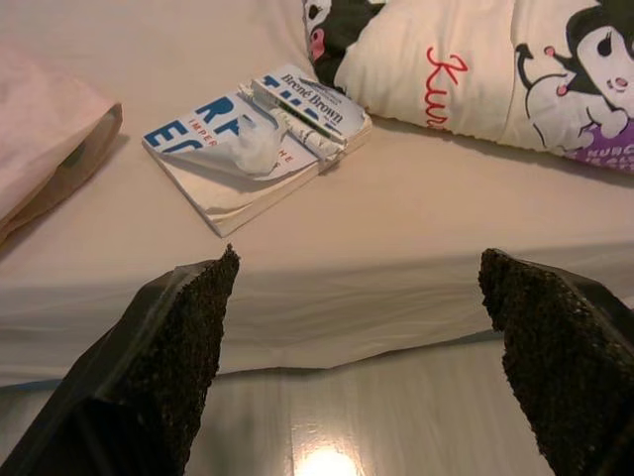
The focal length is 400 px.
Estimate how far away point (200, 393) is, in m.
0.082
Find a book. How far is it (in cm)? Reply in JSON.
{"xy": [236, 154], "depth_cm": 39.7}
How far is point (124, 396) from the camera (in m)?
0.057
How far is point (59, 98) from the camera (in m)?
0.338
